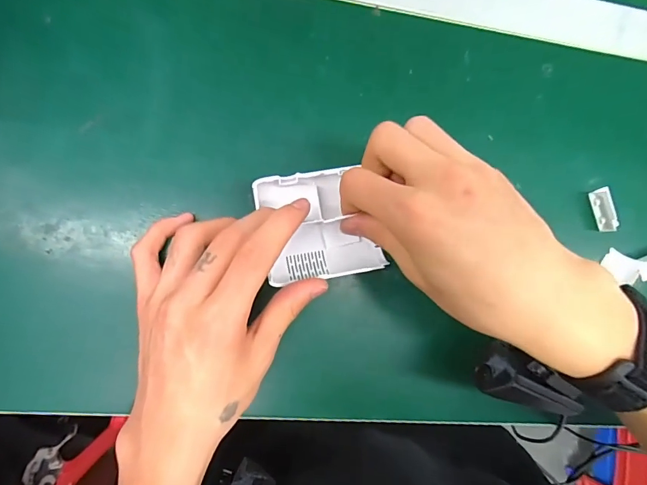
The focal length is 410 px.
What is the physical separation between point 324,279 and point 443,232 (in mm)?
90

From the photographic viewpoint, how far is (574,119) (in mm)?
330

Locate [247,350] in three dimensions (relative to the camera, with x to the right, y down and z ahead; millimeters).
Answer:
(-43, 61, 226)

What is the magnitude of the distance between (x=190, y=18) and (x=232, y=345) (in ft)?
0.709

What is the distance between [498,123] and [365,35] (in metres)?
0.121

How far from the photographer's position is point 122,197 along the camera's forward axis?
26.4 cm

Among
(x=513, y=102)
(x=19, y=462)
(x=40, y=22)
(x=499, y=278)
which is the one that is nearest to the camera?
(x=499, y=278)

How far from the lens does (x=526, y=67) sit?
320mm

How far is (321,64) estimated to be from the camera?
288 millimetres

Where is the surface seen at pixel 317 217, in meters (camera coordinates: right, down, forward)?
(-0.004, -0.017, 0.267)

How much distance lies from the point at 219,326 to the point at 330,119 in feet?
0.538

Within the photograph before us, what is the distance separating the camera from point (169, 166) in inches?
10.56

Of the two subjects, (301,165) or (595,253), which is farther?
(595,253)

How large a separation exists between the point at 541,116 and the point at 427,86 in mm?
99

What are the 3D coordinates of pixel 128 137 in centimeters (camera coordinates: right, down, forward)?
(-12.8, -6.8, 26.2)

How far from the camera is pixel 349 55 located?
294 millimetres

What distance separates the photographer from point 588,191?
33.0 centimetres

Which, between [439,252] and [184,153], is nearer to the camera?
[439,252]

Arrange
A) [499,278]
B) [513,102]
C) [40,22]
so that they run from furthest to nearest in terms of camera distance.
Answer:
1. [513,102]
2. [40,22]
3. [499,278]

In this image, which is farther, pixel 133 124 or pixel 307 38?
pixel 307 38

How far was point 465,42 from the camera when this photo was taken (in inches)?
12.15

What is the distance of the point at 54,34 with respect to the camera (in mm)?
252

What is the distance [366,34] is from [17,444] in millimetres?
526
